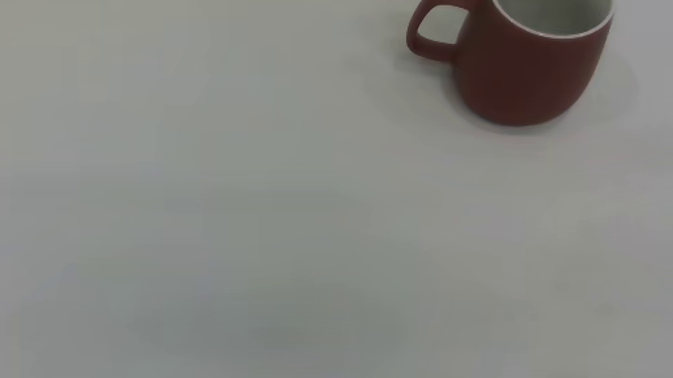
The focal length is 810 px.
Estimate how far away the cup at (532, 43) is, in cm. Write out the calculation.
Physical size: about 12.9 cm
Opposite edges: (408, 43), (603, 43)
Size in pixels = 603 - 408 = 195 px
Distance from the camera = focal length * physical size / size in pixels = 810 * 12.9 / 195 = 53.6 cm
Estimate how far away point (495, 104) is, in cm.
55.9
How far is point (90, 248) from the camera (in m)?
0.530
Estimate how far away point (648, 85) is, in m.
0.594
